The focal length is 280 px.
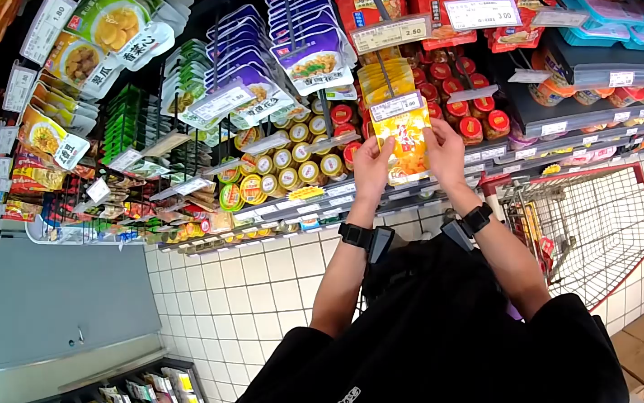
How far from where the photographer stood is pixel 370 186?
1.636 feet

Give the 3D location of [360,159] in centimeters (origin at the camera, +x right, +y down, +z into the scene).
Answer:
(7.1, -7.9, 51.6)

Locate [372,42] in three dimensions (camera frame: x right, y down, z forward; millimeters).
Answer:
(60, -200, 306)

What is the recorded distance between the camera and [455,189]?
17.65 inches

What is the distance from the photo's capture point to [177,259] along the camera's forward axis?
82.08 inches

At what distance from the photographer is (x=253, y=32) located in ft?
1.387

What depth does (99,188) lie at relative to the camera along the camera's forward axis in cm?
46.5

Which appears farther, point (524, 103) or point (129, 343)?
point (129, 343)

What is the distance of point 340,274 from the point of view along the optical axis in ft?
1.577

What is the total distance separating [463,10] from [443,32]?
176 millimetres

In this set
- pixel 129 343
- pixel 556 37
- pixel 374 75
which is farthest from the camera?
pixel 129 343

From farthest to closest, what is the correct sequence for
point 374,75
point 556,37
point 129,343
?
point 129,343, point 374,75, point 556,37

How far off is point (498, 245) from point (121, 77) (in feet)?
3.079

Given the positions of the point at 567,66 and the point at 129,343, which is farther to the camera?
the point at 129,343

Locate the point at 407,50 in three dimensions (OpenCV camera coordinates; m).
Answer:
(0.240, -0.441, 0.700)

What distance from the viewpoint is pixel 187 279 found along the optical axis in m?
2.033

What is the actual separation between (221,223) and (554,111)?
1.540 metres

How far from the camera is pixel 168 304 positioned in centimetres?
208.8

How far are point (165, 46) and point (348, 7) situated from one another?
284mm

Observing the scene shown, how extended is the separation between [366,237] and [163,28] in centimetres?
46.0

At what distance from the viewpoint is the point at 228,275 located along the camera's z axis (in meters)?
1.935

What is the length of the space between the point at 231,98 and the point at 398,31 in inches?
9.70

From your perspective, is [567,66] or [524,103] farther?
[524,103]
